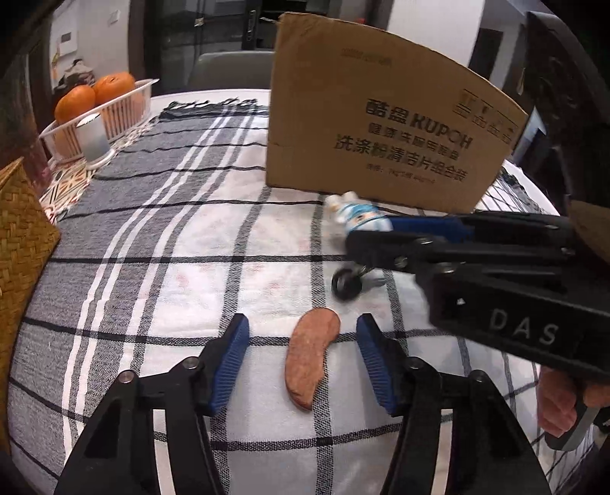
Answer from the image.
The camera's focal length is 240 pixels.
Let me know the depth of the bench at pixel <152, 236>. (in centimetres) Leave out the unit.

15.2

Quick one: the point at <308, 177> or the point at <262, 112>, which is farther out from the camera?

point at <262, 112>

Let me know the depth of the point at <384, 112>. (in centimetres) Leave out the unit.

14.0

Distance from camera: which is greater, the point at <339, 340> or the point at <485, 147>?

point at <485, 147>

Quick sanity check: the point at <196, 325> more than 6 cm out from the camera? True or false?

true

how far is the point at <262, 112> from the bench at pixel <152, 236> in real life
(in centimetres) Leave out the unit.

30.3

Please tell me the depth of the point at <217, 144> as seen from the camera. (in centimetres) Leave out the unit.

24.9

